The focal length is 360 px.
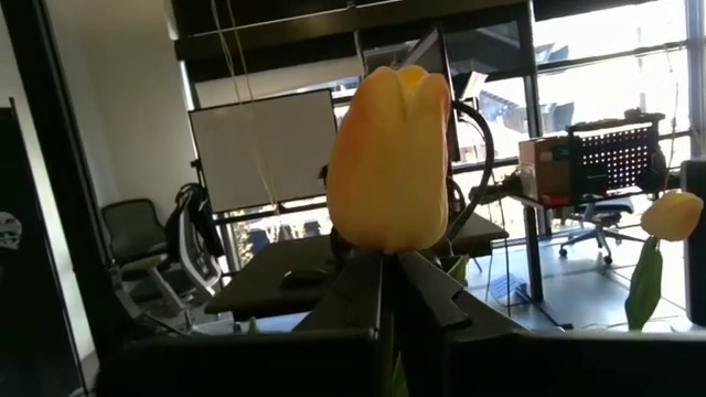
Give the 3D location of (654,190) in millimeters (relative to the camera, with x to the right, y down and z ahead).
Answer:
(1630, -46, 1957)

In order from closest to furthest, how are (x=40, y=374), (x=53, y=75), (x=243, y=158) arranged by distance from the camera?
(x=53, y=75)
(x=40, y=374)
(x=243, y=158)

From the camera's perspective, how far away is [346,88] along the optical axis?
11.490 feet

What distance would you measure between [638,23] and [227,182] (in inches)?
160.83

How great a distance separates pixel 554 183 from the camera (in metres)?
2.034

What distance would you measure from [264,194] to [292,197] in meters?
0.250

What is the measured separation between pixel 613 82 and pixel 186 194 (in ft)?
12.768

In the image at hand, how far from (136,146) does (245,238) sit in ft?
4.418

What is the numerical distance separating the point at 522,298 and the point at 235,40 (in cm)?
336.7

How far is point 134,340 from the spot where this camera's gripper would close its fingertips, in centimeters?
51.1

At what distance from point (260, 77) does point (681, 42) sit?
4.035 metres

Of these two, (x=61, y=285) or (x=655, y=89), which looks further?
(x=655, y=89)

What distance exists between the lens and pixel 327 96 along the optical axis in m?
3.087

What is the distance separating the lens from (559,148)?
6.590 ft

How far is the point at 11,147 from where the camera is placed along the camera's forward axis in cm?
191.2

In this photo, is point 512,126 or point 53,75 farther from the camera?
point 512,126

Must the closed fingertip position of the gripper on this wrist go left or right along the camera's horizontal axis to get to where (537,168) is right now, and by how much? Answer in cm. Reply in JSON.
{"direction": "right", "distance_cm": 102.6}

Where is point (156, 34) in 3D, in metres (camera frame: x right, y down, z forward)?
(-1.860, -1.498, 3.239)

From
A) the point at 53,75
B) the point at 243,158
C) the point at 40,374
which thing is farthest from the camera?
the point at 243,158

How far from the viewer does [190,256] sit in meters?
2.327

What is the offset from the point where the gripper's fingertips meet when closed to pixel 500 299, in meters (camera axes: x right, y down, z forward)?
(1.000, 0.705, 2.452)

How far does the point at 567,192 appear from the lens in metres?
1.996

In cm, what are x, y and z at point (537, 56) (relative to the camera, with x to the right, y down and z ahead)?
(170.8, -136.1, 340.6)

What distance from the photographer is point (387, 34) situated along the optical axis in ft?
11.305

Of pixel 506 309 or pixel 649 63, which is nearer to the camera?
pixel 506 309

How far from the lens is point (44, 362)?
6.618ft

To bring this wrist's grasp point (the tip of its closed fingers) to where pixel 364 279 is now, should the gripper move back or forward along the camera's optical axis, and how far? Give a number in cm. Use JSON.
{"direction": "back", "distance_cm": 3.1}
